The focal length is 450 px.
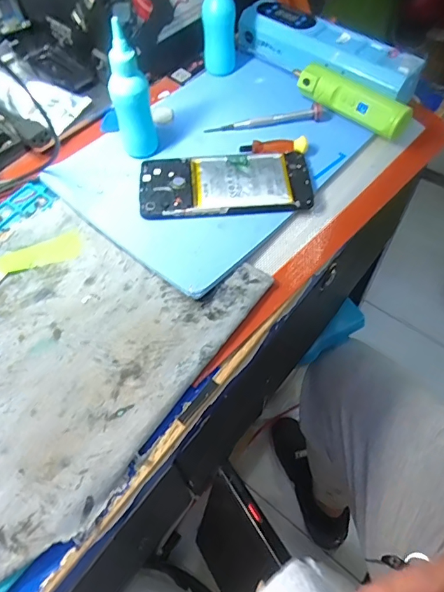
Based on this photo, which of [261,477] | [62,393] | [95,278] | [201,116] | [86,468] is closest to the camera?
[86,468]

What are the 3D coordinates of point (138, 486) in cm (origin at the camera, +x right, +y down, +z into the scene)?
(-5.7, 13.1, 31.0)

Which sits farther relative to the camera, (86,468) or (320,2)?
(320,2)

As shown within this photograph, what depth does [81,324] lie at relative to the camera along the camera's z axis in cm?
36.4

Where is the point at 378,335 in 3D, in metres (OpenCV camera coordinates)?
(0.446, 0.112, 1.280)

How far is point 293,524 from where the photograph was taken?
39.70 inches

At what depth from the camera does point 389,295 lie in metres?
1.30

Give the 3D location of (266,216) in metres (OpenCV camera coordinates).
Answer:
(0.041, -0.072, 0.407)

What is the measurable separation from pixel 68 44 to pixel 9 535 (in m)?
0.51

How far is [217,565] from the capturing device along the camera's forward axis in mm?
288

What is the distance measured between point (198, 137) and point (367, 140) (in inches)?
6.87

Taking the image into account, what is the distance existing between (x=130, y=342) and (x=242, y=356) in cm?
9.0

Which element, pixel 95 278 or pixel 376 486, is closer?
pixel 95 278

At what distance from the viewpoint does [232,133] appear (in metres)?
0.46

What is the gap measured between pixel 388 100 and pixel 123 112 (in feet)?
0.86

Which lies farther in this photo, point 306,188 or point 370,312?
point 370,312

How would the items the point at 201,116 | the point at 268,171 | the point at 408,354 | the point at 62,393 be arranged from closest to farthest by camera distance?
the point at 62,393 → the point at 268,171 → the point at 201,116 → the point at 408,354

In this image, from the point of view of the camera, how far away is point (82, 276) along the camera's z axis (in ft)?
1.27

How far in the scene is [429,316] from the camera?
1272 millimetres

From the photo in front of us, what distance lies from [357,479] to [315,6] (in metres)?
0.80

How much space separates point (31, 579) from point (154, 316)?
191mm

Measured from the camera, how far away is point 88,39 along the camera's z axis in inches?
18.96

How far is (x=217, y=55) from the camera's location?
20.05 inches
